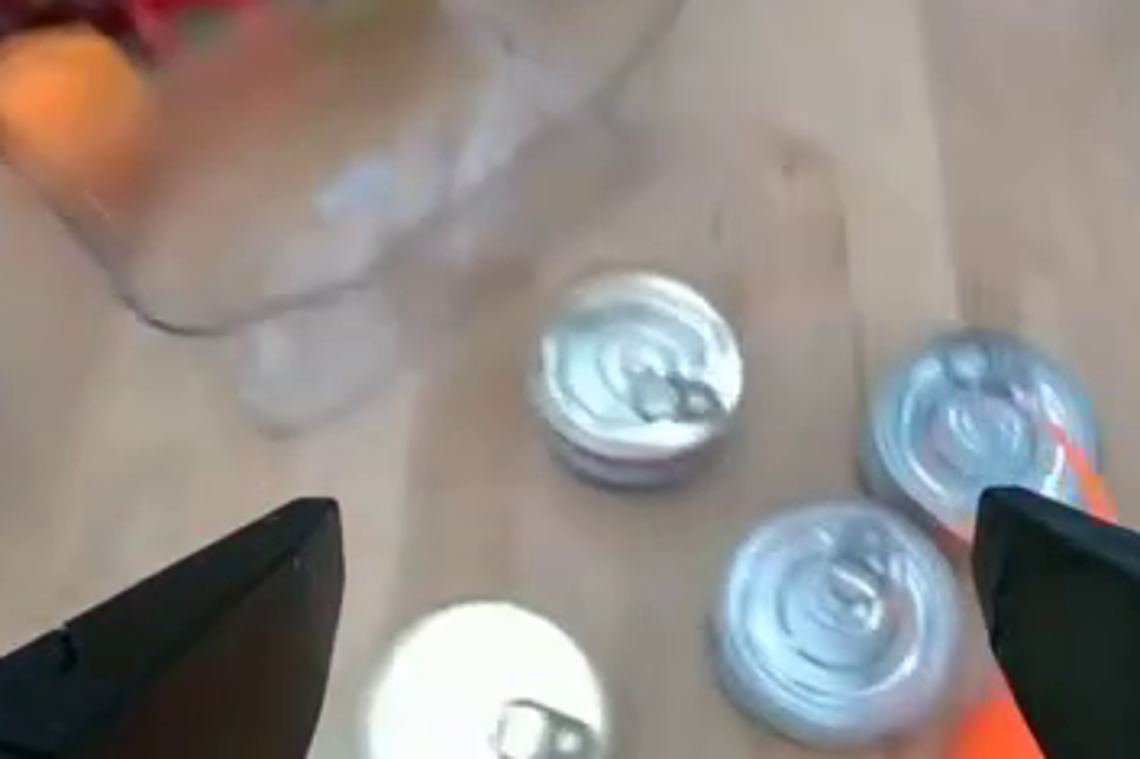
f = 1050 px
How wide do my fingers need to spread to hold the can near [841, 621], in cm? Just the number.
8.5
